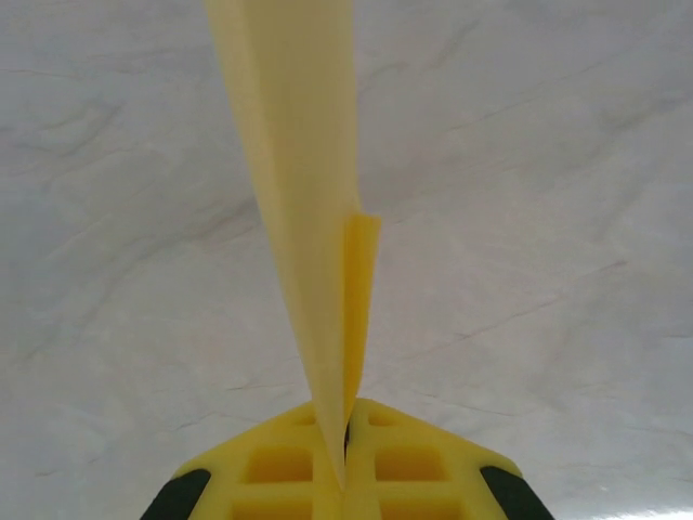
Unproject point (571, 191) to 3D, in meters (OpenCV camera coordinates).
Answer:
(0.137, -0.042, 0.251)

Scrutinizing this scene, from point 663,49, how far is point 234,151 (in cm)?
27.4

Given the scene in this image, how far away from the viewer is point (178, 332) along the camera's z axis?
0.287 meters

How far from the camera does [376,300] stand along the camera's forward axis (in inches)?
10.41

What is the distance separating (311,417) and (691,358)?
24.8cm

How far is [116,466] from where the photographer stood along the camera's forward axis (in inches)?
11.19

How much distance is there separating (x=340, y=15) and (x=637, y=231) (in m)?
0.233

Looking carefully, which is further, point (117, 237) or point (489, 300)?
point (117, 237)

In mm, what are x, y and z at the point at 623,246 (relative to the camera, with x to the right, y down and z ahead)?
(163, -9, 242)

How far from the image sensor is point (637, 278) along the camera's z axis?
0.785 feet

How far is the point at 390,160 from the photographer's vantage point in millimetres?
274

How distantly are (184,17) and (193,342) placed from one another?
0.239 m

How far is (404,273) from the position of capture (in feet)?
0.865

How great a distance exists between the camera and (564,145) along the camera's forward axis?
255 mm

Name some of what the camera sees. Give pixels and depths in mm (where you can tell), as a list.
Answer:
- desk (563, 216): 250 mm
- paper (293, 163)

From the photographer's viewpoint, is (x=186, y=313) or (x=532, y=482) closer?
(x=532, y=482)

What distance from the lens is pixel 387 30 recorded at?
284 mm

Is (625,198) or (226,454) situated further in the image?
(625,198)
